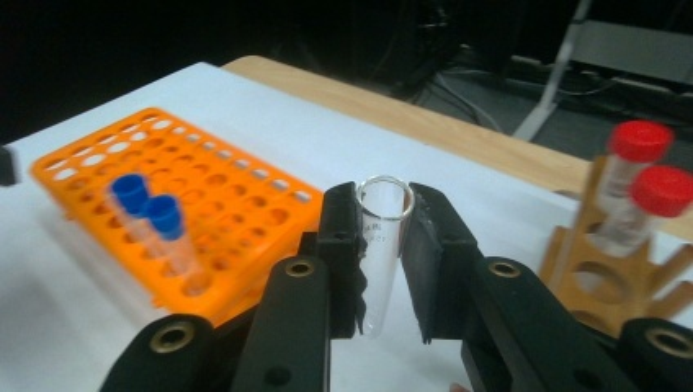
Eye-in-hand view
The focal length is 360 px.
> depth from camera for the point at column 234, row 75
The distance from the camera to the point at column 234, row 75 is 0.522 meters.
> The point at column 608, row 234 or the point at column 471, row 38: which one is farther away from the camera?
Between the point at column 608, row 234 and the point at column 471, row 38, the more distant from the lens is the point at column 471, row 38.
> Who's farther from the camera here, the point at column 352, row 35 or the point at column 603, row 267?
Between the point at column 352, row 35 and the point at column 603, row 267, the more distant from the lens is the point at column 352, row 35.
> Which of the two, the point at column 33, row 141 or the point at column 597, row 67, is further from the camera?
Of the point at column 33, row 141 and the point at column 597, row 67, the one with the larger depth is the point at column 597, row 67.
